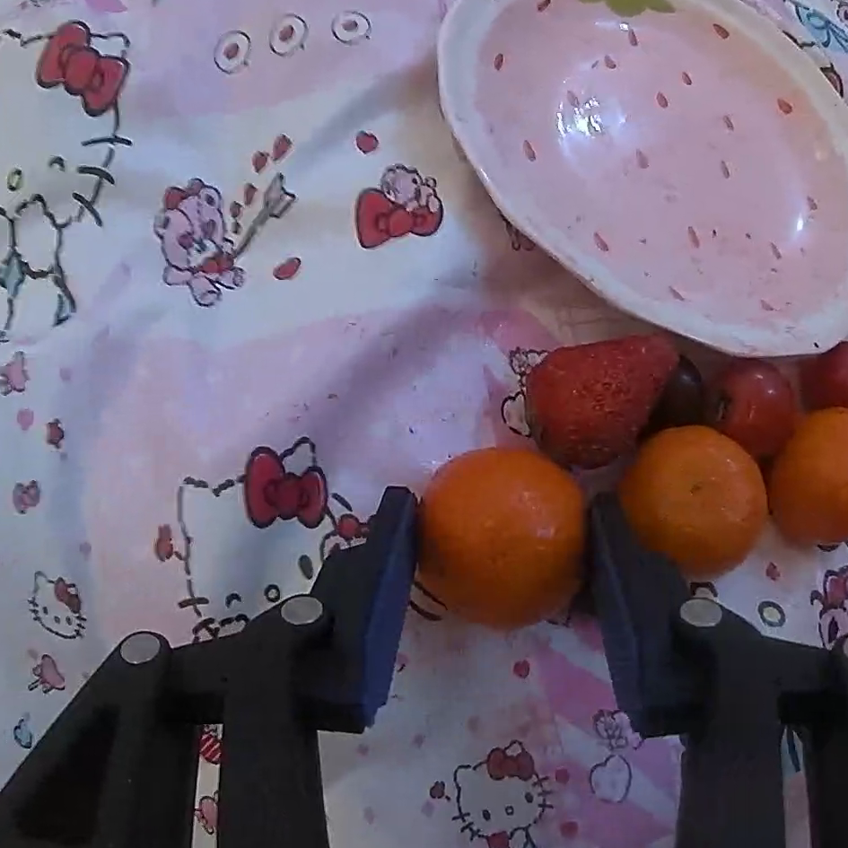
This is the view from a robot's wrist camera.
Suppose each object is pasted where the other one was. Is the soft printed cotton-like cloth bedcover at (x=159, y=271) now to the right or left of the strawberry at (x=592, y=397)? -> Right
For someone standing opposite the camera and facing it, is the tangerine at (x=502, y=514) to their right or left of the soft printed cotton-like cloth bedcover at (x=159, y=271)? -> Left
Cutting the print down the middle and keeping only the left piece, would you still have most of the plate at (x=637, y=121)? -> No
